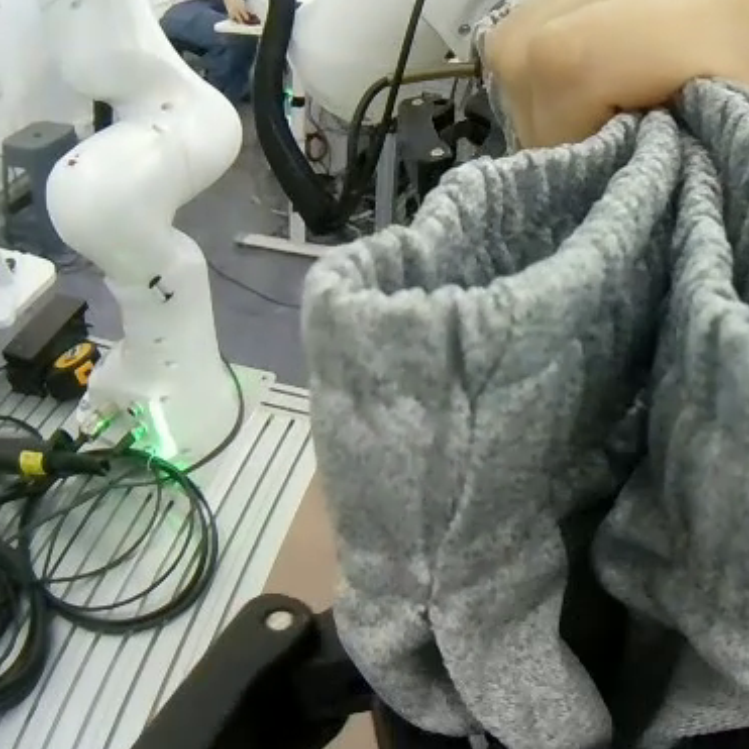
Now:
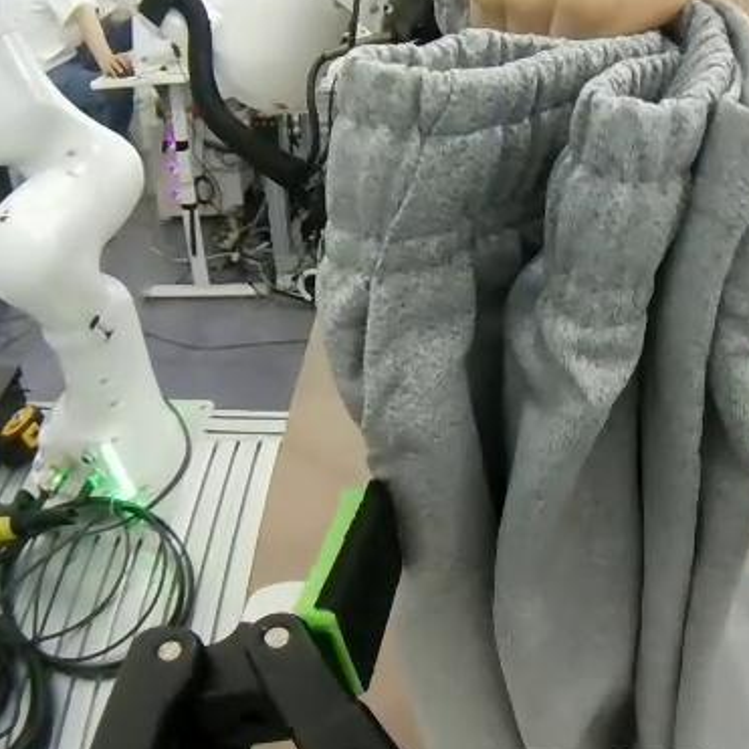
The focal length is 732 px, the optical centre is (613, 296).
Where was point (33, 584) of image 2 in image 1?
[54, 524]
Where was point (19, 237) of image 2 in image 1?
[86, 186]
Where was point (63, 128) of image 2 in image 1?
[161, 78]
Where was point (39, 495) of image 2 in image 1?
[78, 437]
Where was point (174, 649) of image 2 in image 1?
on the gripper
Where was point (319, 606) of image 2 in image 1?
on the gripper
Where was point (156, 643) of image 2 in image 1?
on the gripper
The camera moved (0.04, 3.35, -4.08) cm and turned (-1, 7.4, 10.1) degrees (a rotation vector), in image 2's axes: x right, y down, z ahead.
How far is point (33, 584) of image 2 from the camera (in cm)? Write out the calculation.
Match in image 1: (54, 524)
Lens distortion: too large to triangulate
Estimated depth ≈ 56.5 cm
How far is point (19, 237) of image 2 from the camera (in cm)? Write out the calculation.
Match in image 1: (86, 186)
Lens distortion: too large to triangulate
Estimated depth ≈ 48.8 cm
